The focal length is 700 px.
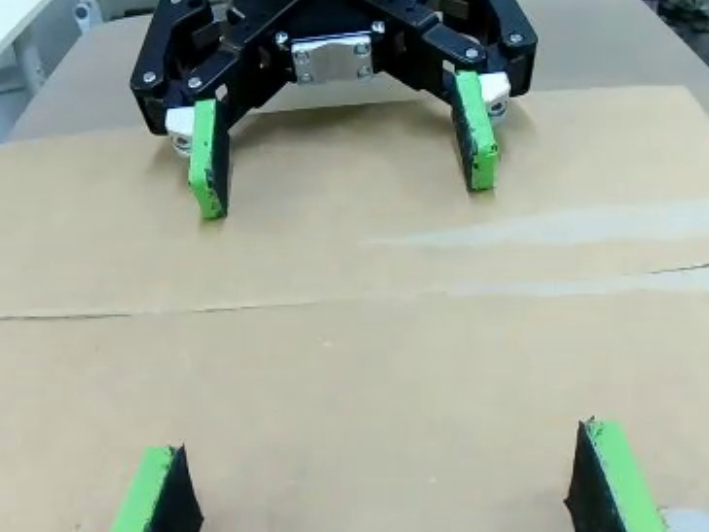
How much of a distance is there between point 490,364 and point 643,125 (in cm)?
14.4

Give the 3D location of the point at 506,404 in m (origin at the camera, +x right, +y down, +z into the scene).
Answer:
(0.037, 0.034, 0.168)

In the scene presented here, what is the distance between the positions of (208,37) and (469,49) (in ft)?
0.348

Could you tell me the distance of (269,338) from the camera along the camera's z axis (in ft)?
0.632

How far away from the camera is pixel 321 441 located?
0.164m

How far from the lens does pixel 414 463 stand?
0.156 meters

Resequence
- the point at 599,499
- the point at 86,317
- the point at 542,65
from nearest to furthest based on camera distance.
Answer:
the point at 599,499 < the point at 86,317 < the point at 542,65

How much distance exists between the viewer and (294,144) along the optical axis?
0.274 meters

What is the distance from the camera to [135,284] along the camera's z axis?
8.46 inches

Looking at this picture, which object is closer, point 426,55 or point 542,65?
point 426,55

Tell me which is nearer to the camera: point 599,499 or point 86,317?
point 599,499

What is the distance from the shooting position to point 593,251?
0.688 feet

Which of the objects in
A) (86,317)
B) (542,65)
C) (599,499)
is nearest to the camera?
(599,499)

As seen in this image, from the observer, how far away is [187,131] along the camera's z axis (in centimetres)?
23.7

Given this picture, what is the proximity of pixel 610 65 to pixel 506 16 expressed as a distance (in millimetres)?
330

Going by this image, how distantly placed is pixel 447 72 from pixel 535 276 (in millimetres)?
88

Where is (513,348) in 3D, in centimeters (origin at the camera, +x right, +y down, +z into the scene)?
(4.2, 2.2, 18.2)

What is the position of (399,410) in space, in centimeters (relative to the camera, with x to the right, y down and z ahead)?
(1.1, 3.5, 16.9)

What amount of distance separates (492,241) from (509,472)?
85mm

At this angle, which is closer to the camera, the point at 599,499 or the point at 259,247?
the point at 599,499

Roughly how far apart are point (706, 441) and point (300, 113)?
207 mm

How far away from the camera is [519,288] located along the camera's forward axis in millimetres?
200

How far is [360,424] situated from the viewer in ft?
0.549
